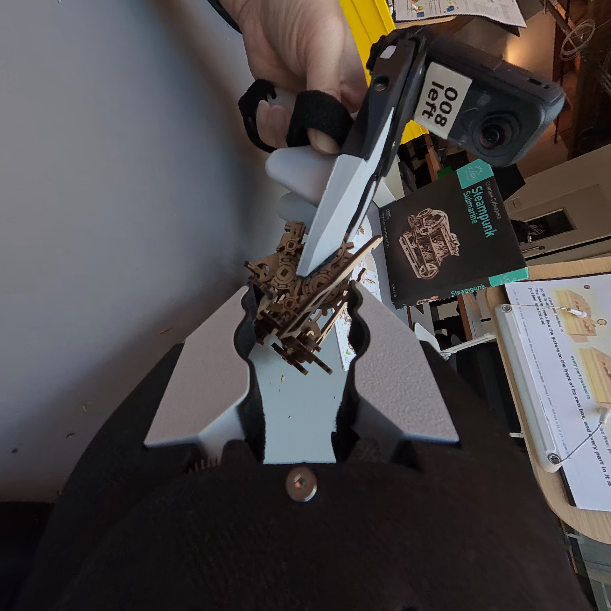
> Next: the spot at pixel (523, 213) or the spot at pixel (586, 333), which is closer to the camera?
I'd say the spot at pixel (586, 333).
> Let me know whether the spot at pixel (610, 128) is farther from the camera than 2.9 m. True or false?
True
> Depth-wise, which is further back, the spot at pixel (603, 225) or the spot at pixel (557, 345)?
Probably the spot at pixel (603, 225).
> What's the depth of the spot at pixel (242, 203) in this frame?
Looks like 0.2 m.
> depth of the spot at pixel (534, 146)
The camera is 4.6 m from the spot at pixel (534, 146).
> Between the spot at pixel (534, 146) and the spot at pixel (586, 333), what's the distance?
About 6.4 m, straight-line.
